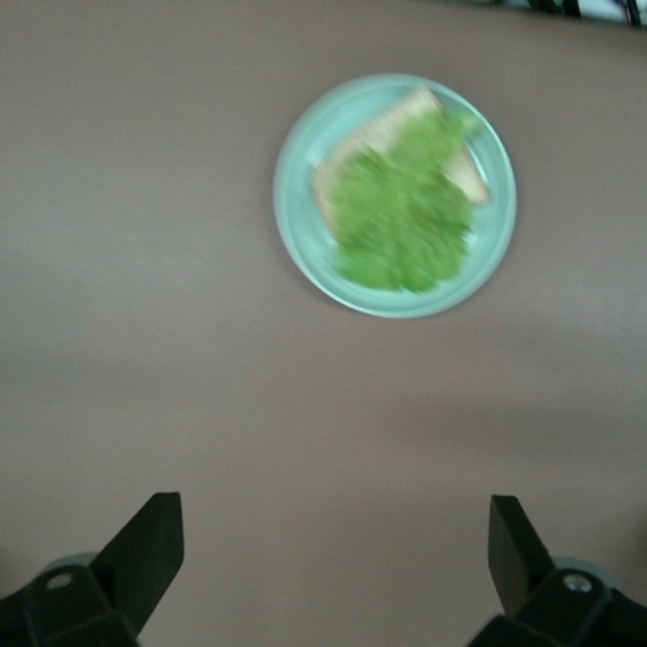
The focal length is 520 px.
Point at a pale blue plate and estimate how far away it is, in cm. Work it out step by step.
Location: (356, 101)
Endpoints: (394, 74), (394, 317)
Size in the image = 317 − 74 = 243 px
Physical size ≈ 20.5 cm
Depth = focal length × physical size / size in the image = 520 × 20.5 / 243 = 43.9 cm
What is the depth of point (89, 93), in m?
0.446
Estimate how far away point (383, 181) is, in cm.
41.7
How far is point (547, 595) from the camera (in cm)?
10.3
